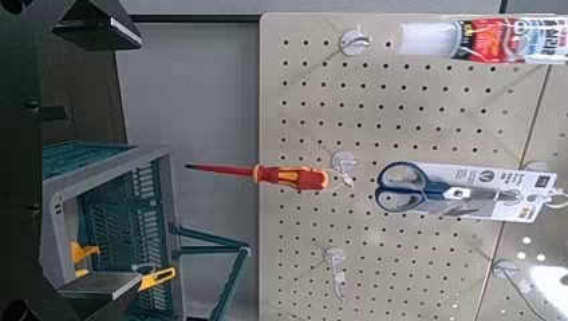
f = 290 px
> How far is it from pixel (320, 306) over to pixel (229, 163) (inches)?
The estimated distance from pixel (229, 163) to pixel (320, 306) is 12.6 inches.
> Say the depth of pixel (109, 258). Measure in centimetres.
The distance between the lens and pixel (109, 258) is 45.7 centimetres.
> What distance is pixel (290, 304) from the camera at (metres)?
Pixel (290, 304) is at a depth of 0.554 metres.
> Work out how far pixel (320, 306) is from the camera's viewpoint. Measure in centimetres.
In camera coordinates, pixel (320, 306) has a depth of 54.7 centimetres.
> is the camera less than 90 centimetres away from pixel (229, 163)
yes
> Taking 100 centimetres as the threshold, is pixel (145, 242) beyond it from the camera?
no
